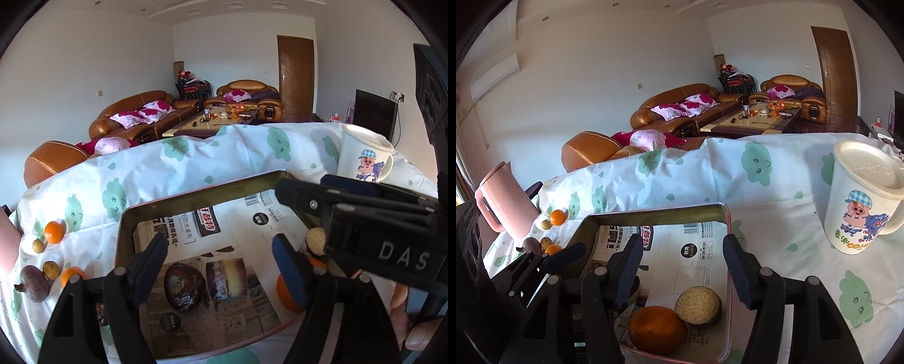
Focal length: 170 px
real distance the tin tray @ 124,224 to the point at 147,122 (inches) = 94.0
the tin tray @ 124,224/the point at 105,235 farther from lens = point at 105,235
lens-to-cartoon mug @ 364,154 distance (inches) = 6.8
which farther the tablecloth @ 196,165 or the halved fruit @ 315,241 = tablecloth
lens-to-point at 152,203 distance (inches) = 6.8
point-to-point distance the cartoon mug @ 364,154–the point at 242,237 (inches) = 8.2
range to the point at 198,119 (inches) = 73.0
